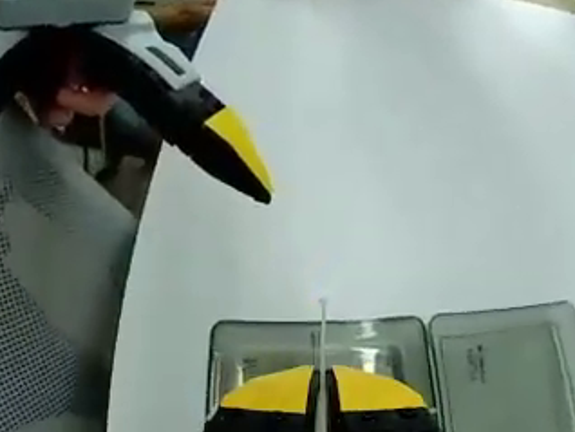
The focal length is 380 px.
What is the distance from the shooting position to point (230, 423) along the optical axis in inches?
3.07

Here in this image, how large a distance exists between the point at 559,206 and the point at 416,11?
0.398m

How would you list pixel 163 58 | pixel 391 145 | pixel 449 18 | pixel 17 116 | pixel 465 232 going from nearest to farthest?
1. pixel 163 58
2. pixel 17 116
3. pixel 465 232
4. pixel 391 145
5. pixel 449 18

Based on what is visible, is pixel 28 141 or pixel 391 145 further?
pixel 391 145

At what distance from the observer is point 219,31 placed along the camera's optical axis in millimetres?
487

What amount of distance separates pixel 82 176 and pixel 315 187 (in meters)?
0.187

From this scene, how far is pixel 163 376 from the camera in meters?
0.226

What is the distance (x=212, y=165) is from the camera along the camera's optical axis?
7.14 inches

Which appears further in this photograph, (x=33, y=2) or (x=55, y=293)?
(x=55, y=293)

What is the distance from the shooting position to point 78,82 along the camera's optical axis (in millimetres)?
190

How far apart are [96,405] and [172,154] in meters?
0.229

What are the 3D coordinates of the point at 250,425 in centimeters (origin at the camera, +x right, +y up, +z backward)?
(-0.9, -4.8, -7.7)

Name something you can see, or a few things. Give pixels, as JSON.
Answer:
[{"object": "open fixture box", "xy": [411, 382]}, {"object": "thin clear divider", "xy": [320, 346]}]

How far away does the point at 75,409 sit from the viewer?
0.214 meters

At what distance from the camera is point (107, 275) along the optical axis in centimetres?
27.3

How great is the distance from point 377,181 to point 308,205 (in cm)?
6.3

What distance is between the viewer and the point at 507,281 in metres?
0.255

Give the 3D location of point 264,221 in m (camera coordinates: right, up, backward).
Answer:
(-0.017, -0.004, -0.297)
